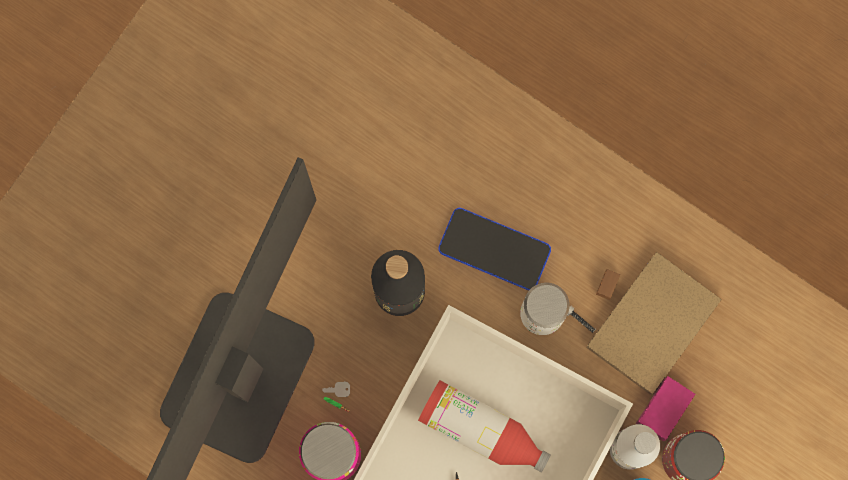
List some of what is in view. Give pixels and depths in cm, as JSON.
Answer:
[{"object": "monitor", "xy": [233, 368], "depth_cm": 292.9}, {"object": "jar", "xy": [693, 456], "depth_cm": 304.8}]

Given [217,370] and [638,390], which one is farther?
[638,390]

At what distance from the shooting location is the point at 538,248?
3.224 m

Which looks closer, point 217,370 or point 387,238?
point 217,370

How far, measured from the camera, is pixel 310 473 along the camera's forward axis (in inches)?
120.48

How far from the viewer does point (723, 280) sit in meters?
3.226

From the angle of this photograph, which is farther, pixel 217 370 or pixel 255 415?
pixel 255 415

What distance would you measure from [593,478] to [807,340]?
409 millimetres

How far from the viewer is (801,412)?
3199 millimetres

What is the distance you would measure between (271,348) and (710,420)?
2.170 feet

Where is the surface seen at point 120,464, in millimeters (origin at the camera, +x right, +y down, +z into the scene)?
(-535, 396, 3794)

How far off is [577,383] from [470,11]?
3.261 feet

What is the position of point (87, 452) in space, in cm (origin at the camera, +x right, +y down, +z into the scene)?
(-59.4, 37.5, 379.7)

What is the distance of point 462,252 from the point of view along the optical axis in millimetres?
3224

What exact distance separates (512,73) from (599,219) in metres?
0.711

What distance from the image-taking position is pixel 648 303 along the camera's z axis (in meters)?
3.194

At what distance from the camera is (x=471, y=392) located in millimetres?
3201

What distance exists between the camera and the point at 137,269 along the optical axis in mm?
3229
